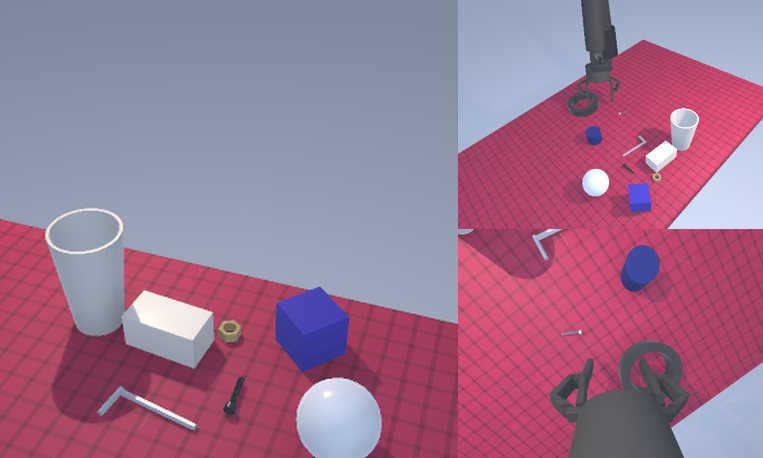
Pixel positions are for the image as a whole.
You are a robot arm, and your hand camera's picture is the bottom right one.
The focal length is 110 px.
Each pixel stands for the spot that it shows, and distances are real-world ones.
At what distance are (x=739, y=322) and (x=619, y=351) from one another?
23.5 cm

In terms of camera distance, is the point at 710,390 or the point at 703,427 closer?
the point at 710,390

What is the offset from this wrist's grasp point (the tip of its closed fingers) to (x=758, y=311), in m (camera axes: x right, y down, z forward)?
(0.274, -0.091, 0.037)

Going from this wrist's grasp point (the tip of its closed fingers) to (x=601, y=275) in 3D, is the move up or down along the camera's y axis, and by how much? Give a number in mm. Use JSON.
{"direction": "up", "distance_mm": 140}

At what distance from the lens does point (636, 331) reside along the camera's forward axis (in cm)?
19.8

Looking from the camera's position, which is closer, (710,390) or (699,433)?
(710,390)

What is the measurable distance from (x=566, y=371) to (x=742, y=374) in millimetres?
353

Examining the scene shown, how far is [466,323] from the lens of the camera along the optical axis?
0.172 m

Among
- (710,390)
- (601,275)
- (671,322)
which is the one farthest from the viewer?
(710,390)

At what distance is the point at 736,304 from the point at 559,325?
321mm

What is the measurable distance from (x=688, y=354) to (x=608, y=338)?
15.6cm

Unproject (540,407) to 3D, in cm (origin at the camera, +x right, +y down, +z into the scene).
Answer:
(-12.7, 11.6, 20.3)

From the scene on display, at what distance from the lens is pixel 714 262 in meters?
0.193

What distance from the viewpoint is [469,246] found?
0.158 m

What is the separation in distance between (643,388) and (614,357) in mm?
81

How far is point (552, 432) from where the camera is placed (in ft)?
0.696

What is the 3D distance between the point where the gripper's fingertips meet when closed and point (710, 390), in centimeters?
21.4

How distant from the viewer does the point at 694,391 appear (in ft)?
0.749

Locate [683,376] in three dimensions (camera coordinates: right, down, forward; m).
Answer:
(0.145, 0.065, 0.221)

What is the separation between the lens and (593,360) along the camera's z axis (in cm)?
19.9

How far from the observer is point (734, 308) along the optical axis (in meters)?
0.209

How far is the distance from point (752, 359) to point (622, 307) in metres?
0.289

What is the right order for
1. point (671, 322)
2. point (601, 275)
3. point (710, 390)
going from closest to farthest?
point (601, 275) < point (671, 322) < point (710, 390)

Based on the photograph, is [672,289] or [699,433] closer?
[672,289]

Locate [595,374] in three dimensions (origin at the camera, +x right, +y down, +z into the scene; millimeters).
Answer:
(-27, 56, 203)

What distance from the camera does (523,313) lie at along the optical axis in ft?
0.581
